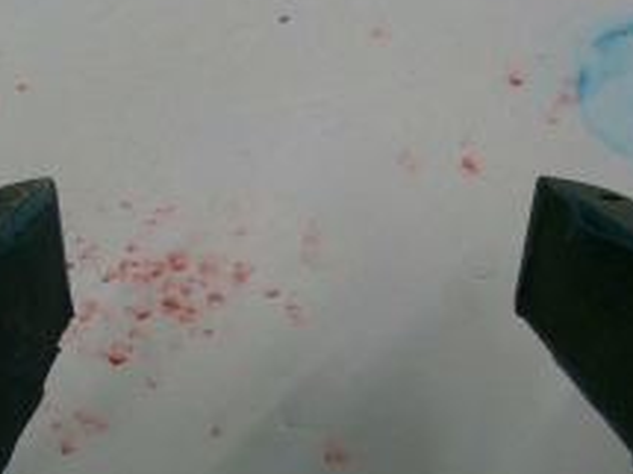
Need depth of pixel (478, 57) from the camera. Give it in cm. 17.5 cm.
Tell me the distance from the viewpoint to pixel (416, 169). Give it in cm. 15.8 cm.
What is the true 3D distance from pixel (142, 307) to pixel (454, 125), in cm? 8.9 cm.
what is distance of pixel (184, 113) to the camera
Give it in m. 0.178 m.
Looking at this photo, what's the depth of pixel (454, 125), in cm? 16.4 cm.
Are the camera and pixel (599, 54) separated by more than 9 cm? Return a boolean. True
